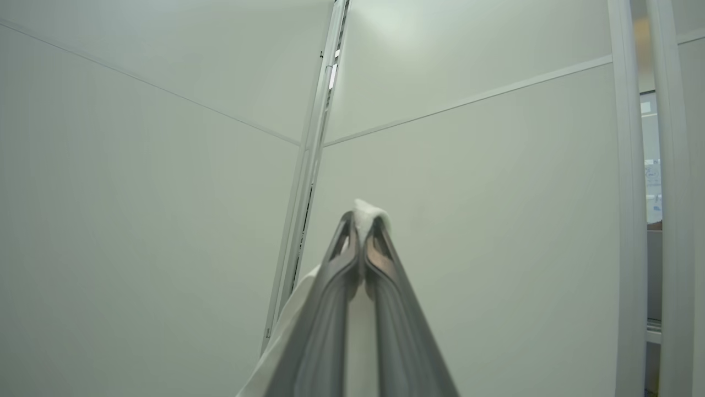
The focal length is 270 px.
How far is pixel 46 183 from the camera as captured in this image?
0.428m

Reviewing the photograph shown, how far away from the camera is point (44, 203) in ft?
1.404

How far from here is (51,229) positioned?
42.4cm
